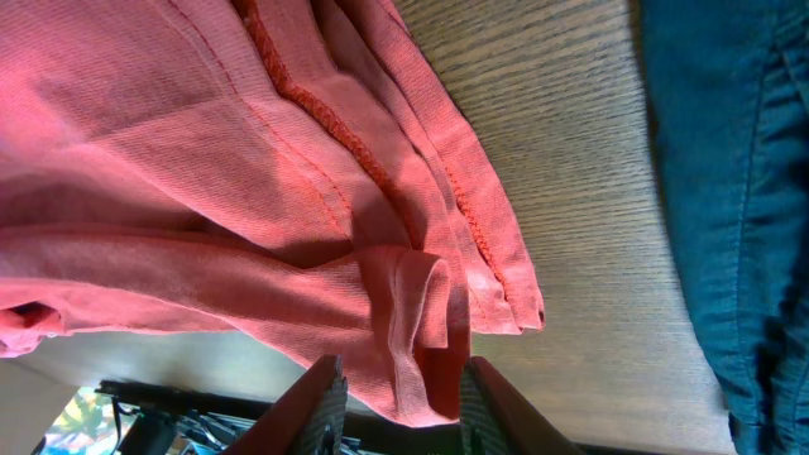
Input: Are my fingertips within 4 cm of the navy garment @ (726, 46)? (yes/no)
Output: no
